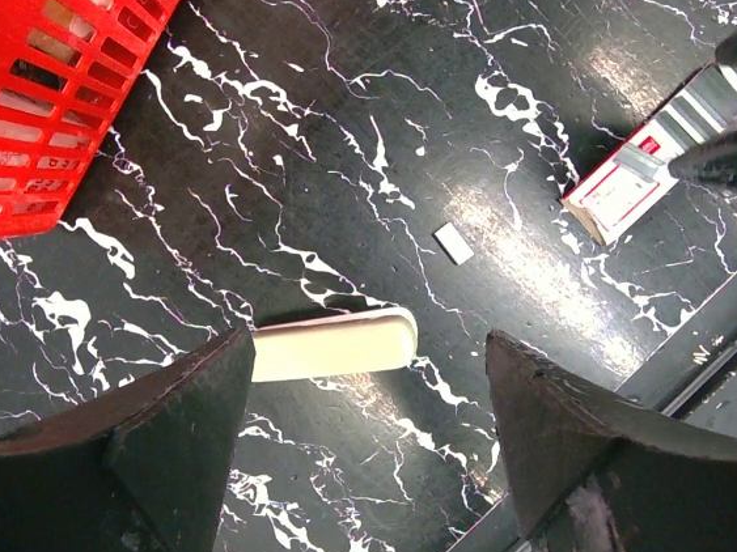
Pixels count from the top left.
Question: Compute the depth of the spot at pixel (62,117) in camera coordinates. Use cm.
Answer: Estimated at 26.7 cm.

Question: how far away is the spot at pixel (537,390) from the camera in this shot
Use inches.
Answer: About 4.0 in from the camera.

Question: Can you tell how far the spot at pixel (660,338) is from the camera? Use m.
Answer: 0.322 m or so.

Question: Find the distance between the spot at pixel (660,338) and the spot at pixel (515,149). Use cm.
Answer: Estimated: 15.2 cm.

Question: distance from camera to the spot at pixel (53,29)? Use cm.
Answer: 22.8 cm from the camera.

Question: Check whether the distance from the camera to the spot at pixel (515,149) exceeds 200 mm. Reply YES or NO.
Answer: YES

